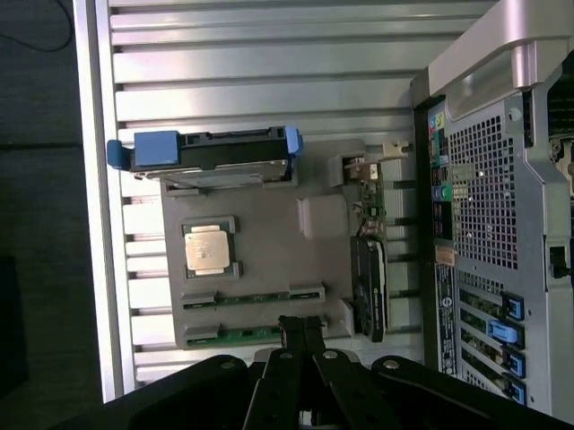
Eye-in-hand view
depth to the matching green stick at (256, 296) ... 36.5 cm
pixel (278, 209) distance from viewpoint ... 37.1 cm
the ram at (236, 336) camera range ... 36.0 cm
pixel (50, 245) → the matching green stick at (256, 296) length ... 115.0 cm
deeper object, the processor chip at (208, 246) vs the upright blue-labelled hard drive at (211, 151) ... the processor chip
the upright blue-labelled hard drive at (211, 151) to pixel (86, 25) straight line ... 27.1 cm
